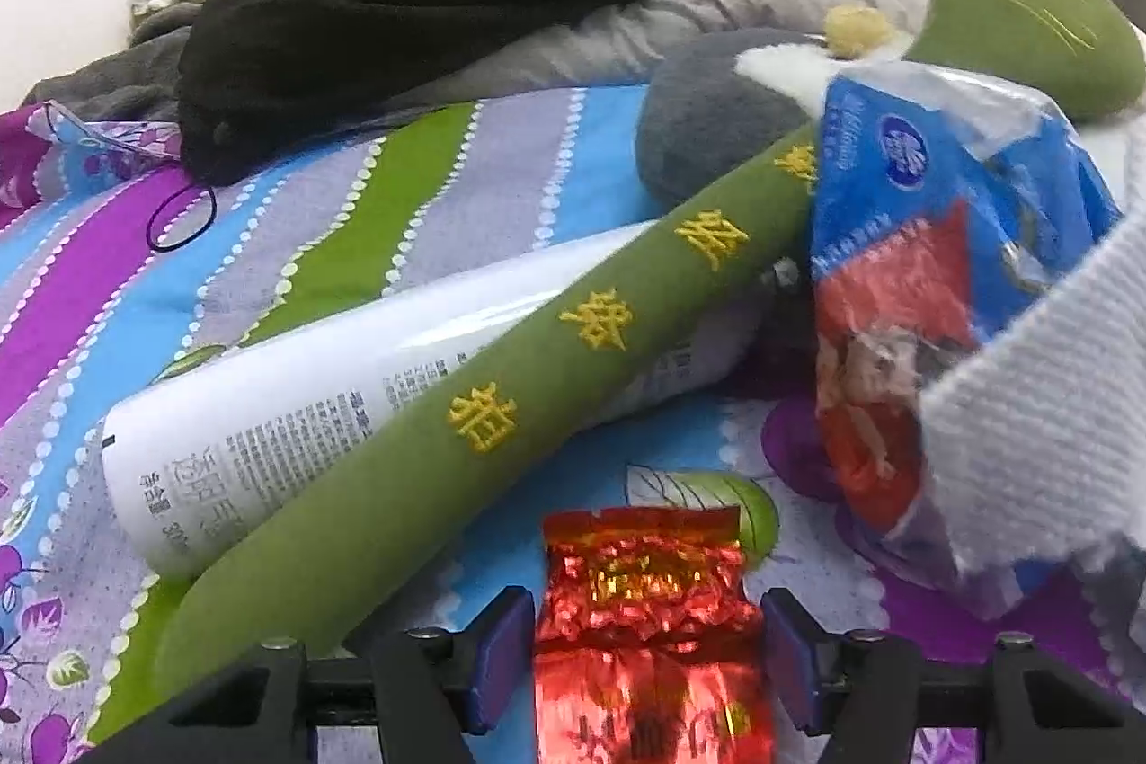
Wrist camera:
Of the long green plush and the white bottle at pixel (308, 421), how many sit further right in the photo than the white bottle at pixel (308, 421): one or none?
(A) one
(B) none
A

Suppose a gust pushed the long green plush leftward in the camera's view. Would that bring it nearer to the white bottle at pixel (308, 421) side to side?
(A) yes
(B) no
A

